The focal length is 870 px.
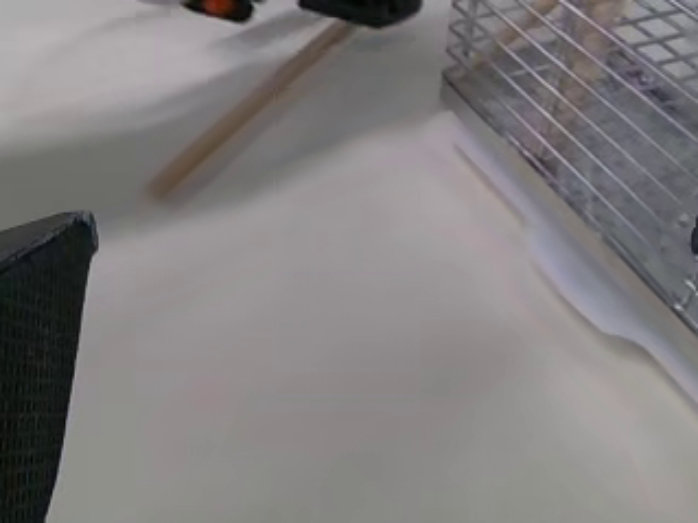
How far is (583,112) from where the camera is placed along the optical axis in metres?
0.289

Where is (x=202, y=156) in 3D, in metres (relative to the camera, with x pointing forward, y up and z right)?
(0.342, 0.042, -0.059)

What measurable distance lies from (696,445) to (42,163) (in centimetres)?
24.9

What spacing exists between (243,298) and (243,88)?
0.126 metres

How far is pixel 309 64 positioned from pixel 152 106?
0.078 m

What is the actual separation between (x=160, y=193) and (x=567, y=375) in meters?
0.158

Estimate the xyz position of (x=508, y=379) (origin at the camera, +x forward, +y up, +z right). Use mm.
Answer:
(274, -36, 48)

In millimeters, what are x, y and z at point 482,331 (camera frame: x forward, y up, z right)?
(287, -22, 43)

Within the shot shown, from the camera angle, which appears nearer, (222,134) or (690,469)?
(690,469)

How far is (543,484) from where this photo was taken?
249 mm

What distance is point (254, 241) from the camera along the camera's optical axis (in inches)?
12.22

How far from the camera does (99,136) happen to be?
348 mm

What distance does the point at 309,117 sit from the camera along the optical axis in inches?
14.48

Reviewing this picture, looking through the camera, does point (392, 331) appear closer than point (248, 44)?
Yes

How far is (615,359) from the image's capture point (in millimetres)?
282

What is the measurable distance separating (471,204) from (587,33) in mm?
81

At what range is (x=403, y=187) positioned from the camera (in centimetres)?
33.9

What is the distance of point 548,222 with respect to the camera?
315mm

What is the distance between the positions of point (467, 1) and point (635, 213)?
0.100 m

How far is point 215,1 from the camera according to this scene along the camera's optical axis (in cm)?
33.9
